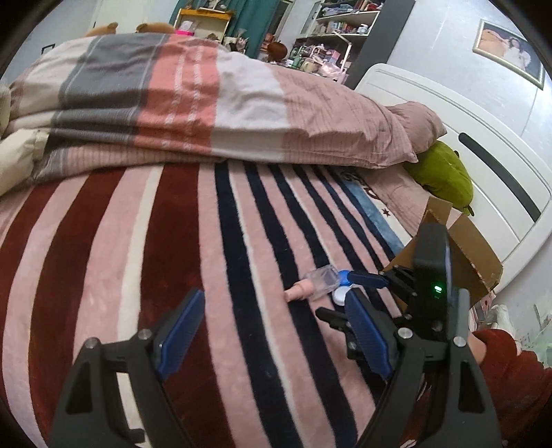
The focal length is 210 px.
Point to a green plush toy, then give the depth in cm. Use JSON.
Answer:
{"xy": [445, 172], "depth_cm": 56.1}

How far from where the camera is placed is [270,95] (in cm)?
40.2

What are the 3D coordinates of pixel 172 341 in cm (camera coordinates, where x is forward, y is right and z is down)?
(7.0, -4.1, 4.4)

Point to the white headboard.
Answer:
[483,127]

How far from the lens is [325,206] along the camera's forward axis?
0.452 m

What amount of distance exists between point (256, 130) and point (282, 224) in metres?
0.205

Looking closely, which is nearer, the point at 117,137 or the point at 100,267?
the point at 100,267

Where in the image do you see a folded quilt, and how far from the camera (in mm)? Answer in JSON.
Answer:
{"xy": [193, 103], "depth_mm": 337}

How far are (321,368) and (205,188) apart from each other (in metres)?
0.332

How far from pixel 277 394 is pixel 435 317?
0.163 m

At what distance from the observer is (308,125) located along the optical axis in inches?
17.36

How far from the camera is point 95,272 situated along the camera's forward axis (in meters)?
0.175

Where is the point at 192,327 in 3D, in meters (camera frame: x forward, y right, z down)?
(0.093, -0.041, 0.047)

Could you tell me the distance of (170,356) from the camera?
6.5 centimetres

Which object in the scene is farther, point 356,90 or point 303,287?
point 356,90

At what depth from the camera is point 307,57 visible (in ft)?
3.981

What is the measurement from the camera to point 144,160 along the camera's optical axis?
32.8 centimetres

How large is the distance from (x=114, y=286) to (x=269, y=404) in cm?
20.2

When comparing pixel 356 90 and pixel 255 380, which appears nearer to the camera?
pixel 255 380

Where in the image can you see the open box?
(465, 255)

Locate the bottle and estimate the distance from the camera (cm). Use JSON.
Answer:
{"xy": [318, 282], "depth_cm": 27.2}

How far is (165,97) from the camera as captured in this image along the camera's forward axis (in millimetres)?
298
